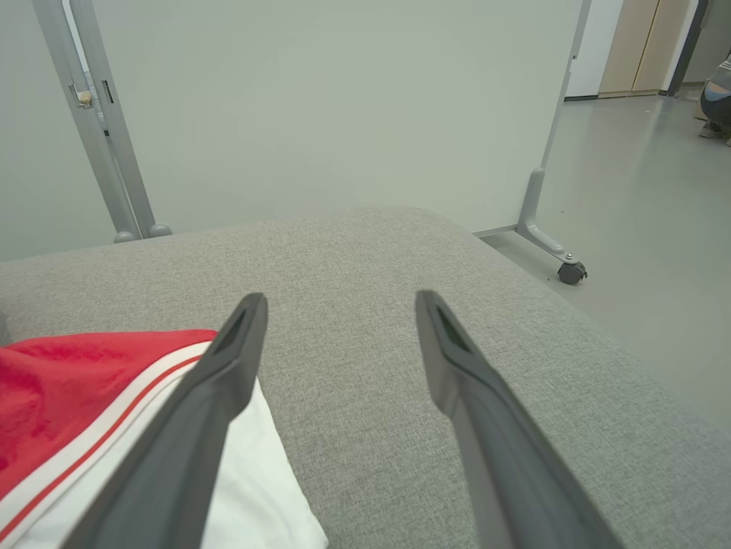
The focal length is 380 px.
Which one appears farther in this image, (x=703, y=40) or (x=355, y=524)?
(x=703, y=40)

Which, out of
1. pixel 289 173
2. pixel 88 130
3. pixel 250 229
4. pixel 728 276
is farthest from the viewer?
pixel 728 276

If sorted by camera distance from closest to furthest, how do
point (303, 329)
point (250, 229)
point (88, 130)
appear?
point (303, 329) → point (250, 229) → point (88, 130)

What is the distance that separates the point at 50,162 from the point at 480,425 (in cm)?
74.0

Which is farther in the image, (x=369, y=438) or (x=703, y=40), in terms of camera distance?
(x=703, y=40)

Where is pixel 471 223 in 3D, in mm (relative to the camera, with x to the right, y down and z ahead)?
(279, -134, 1027)

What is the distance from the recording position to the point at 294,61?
619mm

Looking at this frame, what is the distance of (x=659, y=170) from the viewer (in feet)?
6.184

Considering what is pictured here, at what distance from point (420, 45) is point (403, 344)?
645mm

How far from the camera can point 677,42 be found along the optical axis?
3.295 metres

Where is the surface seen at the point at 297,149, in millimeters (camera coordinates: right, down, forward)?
(-130, -239, 702)

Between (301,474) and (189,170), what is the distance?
0.606 metres

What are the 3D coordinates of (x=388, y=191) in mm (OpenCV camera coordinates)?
(50, -185, 848)

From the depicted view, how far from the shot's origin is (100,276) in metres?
0.318

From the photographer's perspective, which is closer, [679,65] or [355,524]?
[355,524]

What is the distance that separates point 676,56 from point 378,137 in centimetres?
405.4

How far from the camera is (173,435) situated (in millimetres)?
63

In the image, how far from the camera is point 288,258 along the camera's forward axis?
0.361 meters

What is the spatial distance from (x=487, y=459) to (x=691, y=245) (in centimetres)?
160.6

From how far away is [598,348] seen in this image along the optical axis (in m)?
0.291

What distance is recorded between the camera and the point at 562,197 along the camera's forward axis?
1616mm

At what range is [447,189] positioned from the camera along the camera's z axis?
92.6 cm

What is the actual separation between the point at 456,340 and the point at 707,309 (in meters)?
1.261
